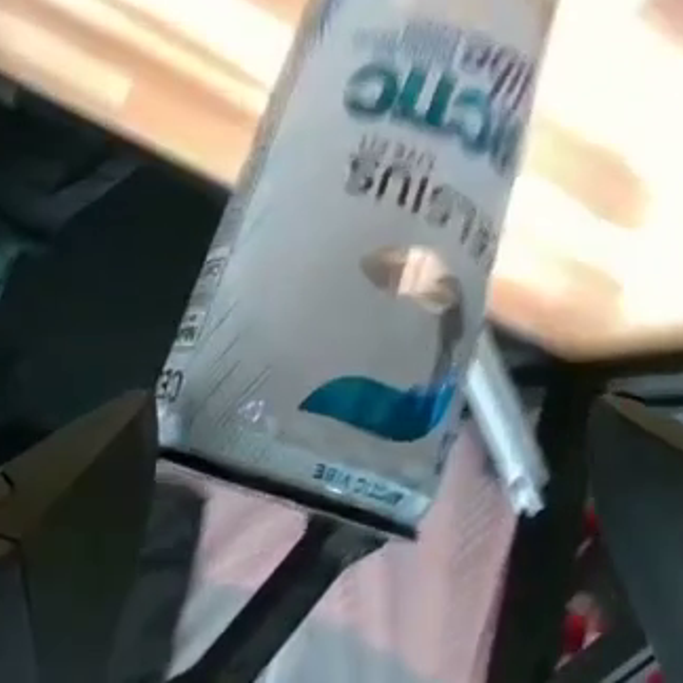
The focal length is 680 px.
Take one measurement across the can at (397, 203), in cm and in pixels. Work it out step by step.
Physical span ≈ 4.9 cm
Opposite edges: (250, 162), (498, 231)
Span in the image = √((498 - 250)² + (231 - 162)²) = 257 px
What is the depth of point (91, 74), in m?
0.312
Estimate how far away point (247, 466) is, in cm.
11.1
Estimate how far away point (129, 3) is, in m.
0.254
